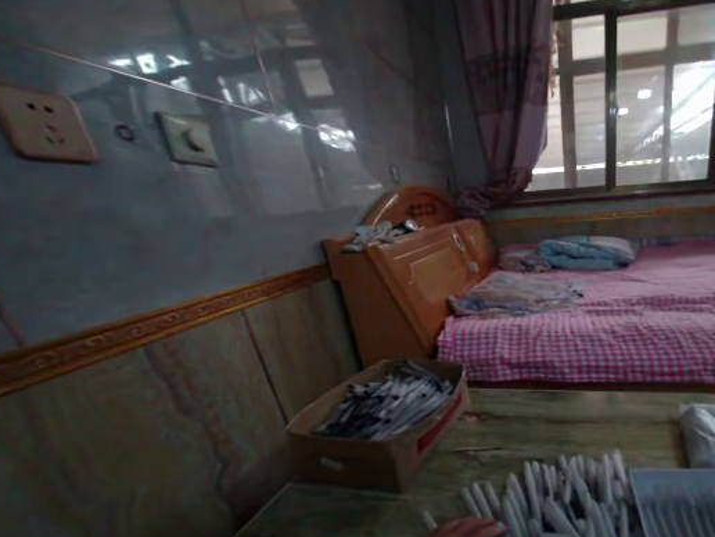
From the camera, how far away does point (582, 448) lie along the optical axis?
1.770 ft

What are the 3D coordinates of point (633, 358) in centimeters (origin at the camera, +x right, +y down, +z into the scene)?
(60.9, 26.2, 83.5)

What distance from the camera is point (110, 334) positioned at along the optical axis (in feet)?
2.119

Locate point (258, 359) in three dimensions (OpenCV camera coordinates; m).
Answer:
(-0.176, 0.228, 0.873)

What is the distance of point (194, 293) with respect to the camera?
0.777 meters

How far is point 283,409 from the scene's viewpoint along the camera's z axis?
908mm

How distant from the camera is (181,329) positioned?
741mm

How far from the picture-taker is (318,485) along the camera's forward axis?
24.11 inches

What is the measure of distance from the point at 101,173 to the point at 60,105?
0.096 m

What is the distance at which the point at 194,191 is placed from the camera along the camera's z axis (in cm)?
81.9

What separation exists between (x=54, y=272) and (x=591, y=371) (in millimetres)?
919

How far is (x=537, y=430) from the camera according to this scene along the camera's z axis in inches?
24.46

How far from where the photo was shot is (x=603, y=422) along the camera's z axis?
1.958 feet

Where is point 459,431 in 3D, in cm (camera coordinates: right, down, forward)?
(16.2, 35.7, 66.9)
